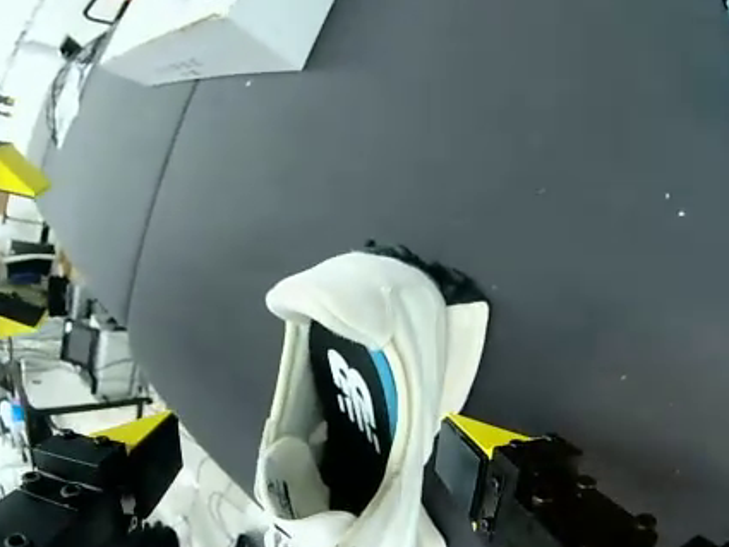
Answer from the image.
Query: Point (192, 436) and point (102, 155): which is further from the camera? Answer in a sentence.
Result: It would be point (102, 155).
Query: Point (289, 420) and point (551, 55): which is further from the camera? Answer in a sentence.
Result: It would be point (551, 55).
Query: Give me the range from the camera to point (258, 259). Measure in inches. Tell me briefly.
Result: Roughly 12.0 inches from the viewpoint.
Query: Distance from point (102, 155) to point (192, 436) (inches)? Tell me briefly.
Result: Estimated: 22.8 inches.
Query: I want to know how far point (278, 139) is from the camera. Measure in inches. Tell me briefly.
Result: Roughly 12.0 inches from the viewpoint.
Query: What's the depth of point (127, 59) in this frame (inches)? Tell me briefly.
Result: Close to 13.6 inches.
